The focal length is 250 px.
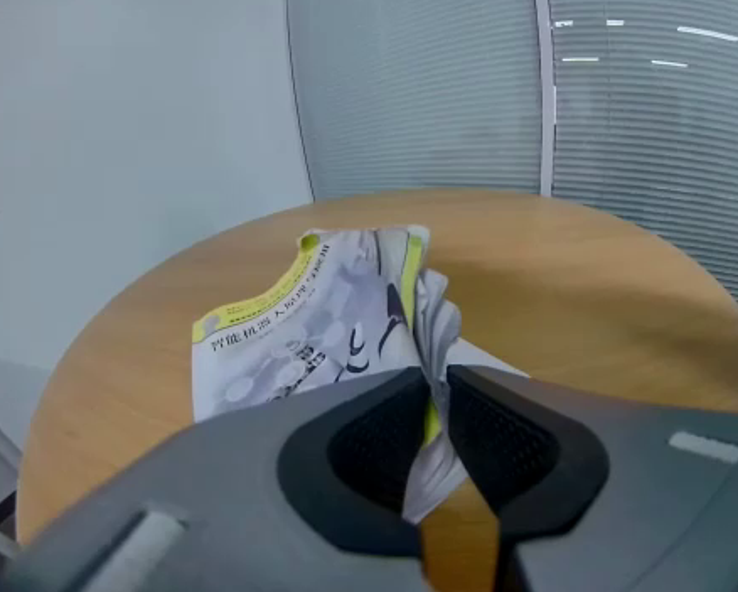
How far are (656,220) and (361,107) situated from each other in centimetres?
104.0

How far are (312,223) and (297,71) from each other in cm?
92.6

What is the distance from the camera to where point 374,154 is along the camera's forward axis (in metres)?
0.865

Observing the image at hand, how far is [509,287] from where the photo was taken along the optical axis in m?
0.237

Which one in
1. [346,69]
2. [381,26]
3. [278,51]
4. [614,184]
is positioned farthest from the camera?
[278,51]

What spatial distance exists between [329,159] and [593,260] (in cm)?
107.9

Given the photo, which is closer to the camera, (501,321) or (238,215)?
(501,321)

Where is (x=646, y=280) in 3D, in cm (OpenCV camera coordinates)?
(30.1, -0.1, 17.8)

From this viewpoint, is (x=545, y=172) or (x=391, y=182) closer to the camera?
(x=545, y=172)

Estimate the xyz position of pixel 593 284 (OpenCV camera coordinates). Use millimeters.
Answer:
(234, -2, 202)

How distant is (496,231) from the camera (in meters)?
0.356

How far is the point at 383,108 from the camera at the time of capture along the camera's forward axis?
0.740 meters

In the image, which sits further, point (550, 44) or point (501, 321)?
point (550, 44)

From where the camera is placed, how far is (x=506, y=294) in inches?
9.06

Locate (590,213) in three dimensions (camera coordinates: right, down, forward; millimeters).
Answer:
(426, -148, 353)

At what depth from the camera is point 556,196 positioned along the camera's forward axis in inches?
21.04

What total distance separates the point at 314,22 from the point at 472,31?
2.363 ft

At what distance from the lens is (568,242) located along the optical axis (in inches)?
11.23

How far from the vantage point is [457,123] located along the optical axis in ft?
2.005

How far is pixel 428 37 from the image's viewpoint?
506 mm

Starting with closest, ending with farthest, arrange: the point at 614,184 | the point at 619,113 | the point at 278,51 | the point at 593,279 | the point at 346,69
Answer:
1. the point at 593,279
2. the point at 619,113
3. the point at 614,184
4. the point at 346,69
5. the point at 278,51

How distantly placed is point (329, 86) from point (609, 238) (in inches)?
43.09

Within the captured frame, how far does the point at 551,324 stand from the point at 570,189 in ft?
1.908
